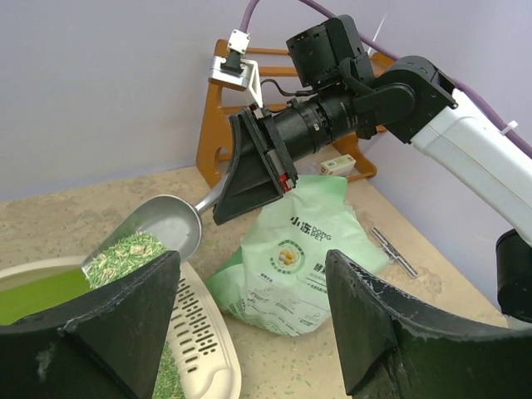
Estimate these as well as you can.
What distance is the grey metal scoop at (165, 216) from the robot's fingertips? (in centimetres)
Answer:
24.5 cm
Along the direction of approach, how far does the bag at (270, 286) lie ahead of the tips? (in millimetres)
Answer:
139 mm
